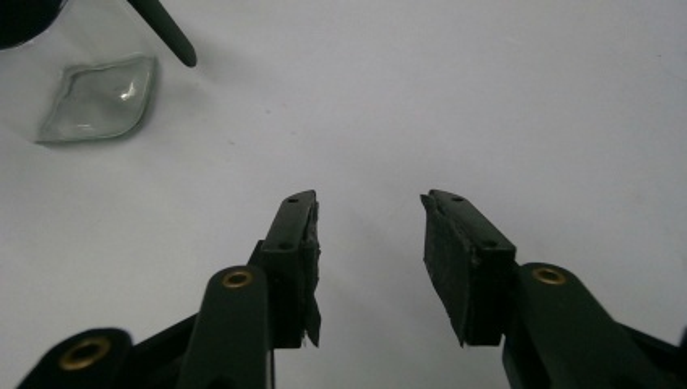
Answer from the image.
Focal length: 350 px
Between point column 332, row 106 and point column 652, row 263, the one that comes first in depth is point column 652, row 263.
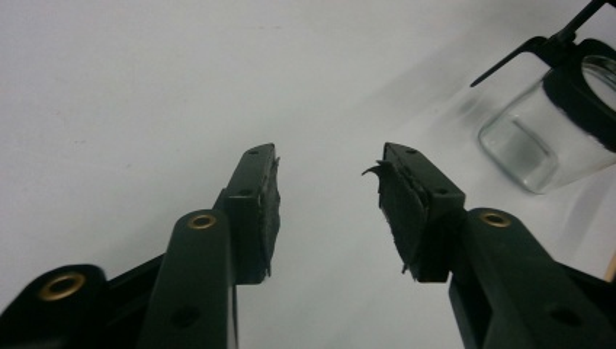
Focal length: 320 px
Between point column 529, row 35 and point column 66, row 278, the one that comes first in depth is point column 66, row 278.
